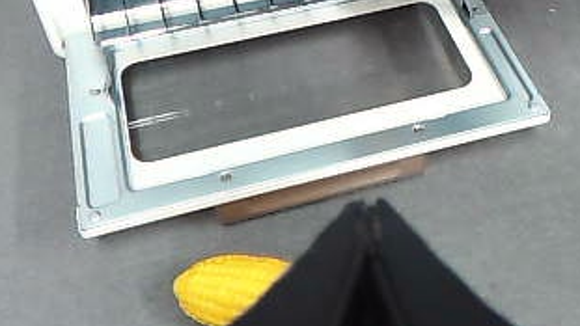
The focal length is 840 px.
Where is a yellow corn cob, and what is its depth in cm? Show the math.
Position in the image: (217, 287)
Edge pixels: (186, 315), (255, 255)
Apparent size = √((255 − 186)² + (315 − 255)²) = 91 px
Real size ≈ 4.9 cm
Distance from the camera = focal length × real size / apparent size = 840 × 4.9 / 91 = 45.2 cm
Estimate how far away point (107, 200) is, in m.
0.479
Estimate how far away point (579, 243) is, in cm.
51.9
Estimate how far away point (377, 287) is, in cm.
10.4
